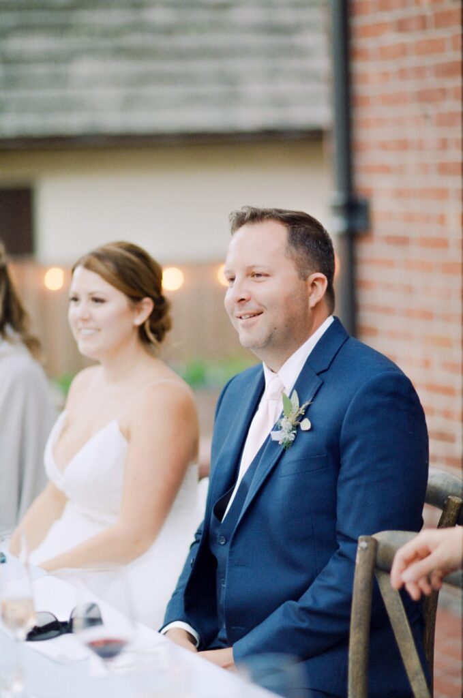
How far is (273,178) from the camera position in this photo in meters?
12.3

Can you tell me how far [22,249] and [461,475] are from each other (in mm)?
7981

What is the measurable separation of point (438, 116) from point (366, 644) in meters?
3.57

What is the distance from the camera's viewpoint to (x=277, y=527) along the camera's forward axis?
2742 millimetres

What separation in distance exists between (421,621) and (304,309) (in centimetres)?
91

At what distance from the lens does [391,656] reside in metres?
2.71

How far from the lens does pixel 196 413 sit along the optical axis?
3.76m

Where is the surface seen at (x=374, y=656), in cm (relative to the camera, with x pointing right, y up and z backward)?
(37, -80, -269)

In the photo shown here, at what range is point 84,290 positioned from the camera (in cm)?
392

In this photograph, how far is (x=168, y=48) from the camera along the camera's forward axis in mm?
12219

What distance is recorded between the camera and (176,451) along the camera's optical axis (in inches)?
143

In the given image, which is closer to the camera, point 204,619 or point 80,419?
point 204,619

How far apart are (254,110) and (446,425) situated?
725 centimetres

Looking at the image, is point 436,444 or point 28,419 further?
point 436,444

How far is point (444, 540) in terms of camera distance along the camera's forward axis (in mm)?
2201

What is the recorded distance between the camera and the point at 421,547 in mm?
2223

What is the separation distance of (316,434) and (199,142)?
9.50m

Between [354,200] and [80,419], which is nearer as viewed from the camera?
[80,419]

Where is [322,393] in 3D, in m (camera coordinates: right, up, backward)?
(0.24, -0.12, -2.81)

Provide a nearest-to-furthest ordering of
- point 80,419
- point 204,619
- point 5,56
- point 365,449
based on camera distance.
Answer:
1. point 365,449
2. point 204,619
3. point 80,419
4. point 5,56

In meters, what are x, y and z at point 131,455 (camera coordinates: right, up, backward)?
(-0.35, -0.37, -3.62)

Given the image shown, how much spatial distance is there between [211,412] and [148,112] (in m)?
3.58

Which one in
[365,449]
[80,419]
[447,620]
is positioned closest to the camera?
[365,449]
